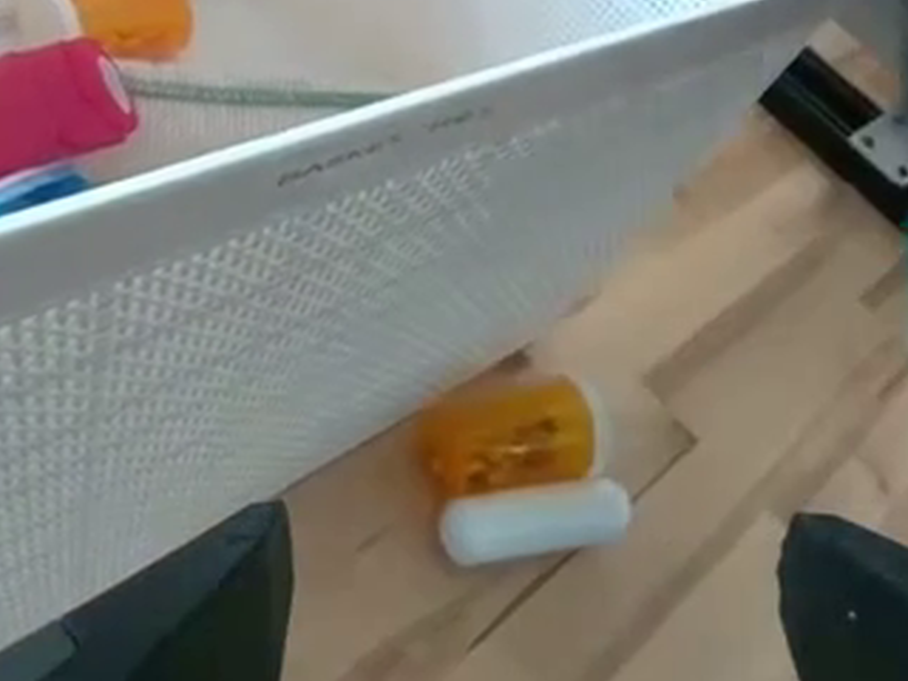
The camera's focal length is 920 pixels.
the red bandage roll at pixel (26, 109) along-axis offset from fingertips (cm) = 26.2
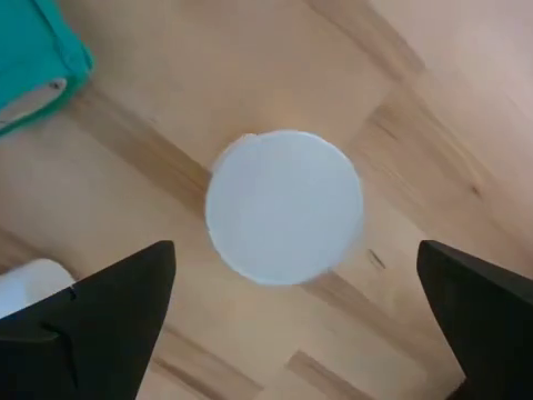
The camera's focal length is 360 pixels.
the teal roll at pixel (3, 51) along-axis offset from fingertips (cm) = 2.1
